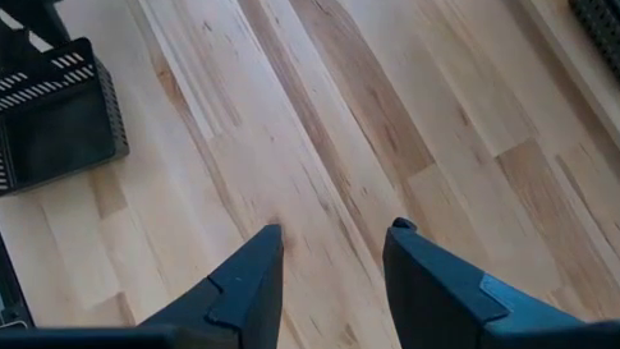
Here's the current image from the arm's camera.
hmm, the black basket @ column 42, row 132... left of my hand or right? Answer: left
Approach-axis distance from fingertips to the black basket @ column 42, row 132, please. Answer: about 0.303 m
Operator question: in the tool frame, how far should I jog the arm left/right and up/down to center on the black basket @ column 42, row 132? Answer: 0.265 m to the left; 0.054 m down
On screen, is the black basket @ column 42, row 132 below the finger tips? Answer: no
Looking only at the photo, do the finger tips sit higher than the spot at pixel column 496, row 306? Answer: yes
